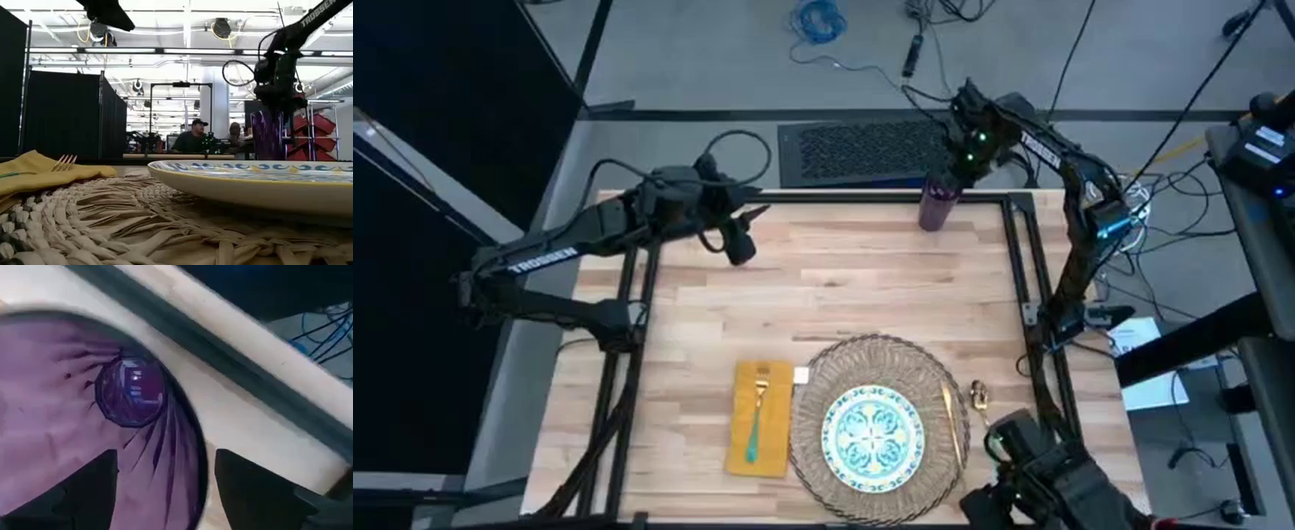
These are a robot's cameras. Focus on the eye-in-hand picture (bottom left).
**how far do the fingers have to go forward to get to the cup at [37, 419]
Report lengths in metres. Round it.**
0.13

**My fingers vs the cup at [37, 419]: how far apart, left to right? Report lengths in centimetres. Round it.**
10 left

